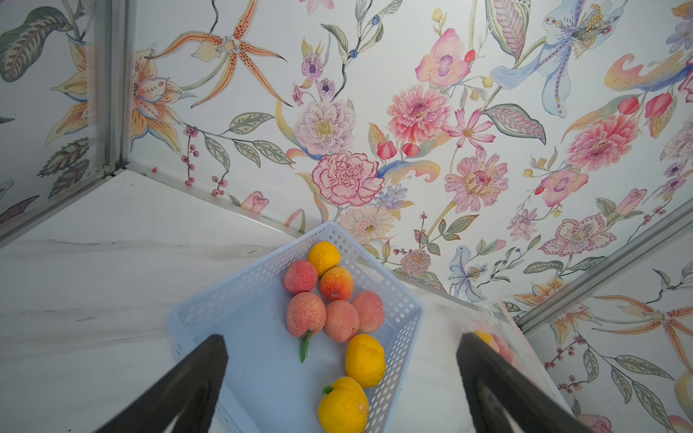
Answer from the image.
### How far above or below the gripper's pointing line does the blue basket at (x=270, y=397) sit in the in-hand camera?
24.9 cm down

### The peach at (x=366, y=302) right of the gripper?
Yes

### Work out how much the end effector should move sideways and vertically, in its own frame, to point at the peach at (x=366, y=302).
4.3 cm right, 24.7 cm down

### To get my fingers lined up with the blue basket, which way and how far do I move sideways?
9.2 cm left

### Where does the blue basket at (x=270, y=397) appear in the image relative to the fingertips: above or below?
Below

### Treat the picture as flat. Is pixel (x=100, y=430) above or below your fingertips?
Below

